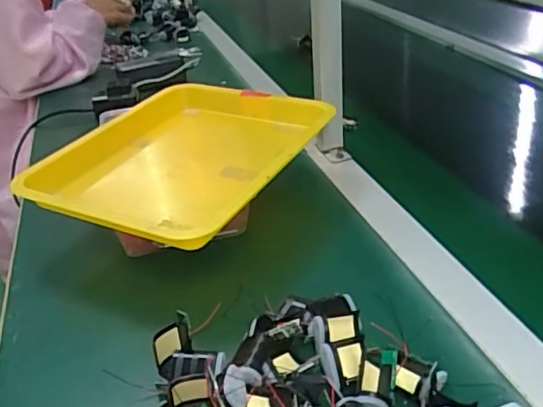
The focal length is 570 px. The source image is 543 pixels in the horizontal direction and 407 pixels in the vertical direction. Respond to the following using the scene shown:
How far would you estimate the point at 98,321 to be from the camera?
54.5 cm

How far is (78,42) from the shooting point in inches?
44.56

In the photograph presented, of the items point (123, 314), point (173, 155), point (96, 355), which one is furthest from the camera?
point (173, 155)

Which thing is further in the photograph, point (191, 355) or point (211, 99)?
point (211, 99)

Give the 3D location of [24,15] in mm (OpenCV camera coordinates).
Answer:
(-457, -348, 1041)

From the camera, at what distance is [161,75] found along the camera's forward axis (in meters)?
1.03

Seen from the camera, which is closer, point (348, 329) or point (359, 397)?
point (359, 397)

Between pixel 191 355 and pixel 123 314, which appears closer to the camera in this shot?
pixel 191 355

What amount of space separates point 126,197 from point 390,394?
33.1 centimetres

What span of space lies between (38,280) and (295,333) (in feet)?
0.98

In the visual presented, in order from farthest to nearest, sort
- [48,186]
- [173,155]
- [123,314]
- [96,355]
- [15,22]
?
[15,22]
[173,155]
[48,186]
[123,314]
[96,355]

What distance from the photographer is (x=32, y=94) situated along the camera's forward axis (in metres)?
1.11

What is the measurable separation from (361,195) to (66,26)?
32.25 inches

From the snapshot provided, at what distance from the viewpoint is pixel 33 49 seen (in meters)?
1.04

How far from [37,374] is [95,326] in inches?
2.77

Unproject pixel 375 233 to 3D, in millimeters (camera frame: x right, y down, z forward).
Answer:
(114, 33, 628)

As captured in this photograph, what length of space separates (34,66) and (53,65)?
35 mm

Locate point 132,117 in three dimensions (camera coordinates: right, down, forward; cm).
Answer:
(-18.3, -11.3, 74.4)

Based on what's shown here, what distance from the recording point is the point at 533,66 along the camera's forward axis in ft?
3.84

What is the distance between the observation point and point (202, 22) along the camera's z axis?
1.42 metres

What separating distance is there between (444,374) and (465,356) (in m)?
0.03

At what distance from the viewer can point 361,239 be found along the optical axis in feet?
2.00

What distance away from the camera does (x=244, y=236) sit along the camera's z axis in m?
0.64
